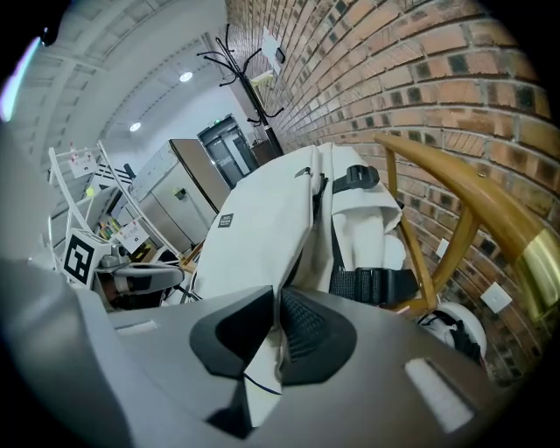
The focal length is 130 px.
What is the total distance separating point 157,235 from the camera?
109.0 cm

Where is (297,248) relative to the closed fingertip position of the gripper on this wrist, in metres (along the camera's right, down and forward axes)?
(0.024, -0.029, 0.015)

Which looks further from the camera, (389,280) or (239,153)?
(239,153)

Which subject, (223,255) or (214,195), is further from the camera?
(214,195)

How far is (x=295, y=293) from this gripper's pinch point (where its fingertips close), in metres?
0.024

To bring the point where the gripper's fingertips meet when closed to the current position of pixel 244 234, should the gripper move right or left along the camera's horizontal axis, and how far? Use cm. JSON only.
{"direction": "left", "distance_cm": 4.5}

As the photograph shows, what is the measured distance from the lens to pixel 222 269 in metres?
0.184

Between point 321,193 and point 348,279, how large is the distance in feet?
0.337

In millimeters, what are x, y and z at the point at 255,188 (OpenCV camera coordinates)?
(-50, -68, 257)

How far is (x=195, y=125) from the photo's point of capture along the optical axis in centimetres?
384.2

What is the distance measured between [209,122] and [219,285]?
6.005 m

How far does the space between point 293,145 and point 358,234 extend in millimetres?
1655

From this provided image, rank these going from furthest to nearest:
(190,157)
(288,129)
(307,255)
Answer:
(190,157) > (288,129) > (307,255)

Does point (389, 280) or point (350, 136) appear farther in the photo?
point (350, 136)

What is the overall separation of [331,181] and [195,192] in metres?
2.348

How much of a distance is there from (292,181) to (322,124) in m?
0.793

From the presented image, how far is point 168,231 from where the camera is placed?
2.180 metres

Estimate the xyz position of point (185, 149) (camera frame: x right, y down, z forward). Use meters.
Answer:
(-1.650, -1.284, 1.852)

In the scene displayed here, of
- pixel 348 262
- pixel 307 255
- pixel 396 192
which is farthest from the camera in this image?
pixel 396 192

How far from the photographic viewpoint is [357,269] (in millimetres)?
98

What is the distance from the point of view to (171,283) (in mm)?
155

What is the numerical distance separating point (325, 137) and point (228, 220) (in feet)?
2.817

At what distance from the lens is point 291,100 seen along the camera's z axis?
2.706ft

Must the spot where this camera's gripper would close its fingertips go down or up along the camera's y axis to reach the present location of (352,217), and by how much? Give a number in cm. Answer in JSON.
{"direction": "up", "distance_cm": 5.8}

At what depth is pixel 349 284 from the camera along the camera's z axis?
0.100 metres

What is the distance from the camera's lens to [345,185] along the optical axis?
141 millimetres

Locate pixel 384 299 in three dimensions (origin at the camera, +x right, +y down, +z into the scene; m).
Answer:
(0.081, 0.060, 0.077)
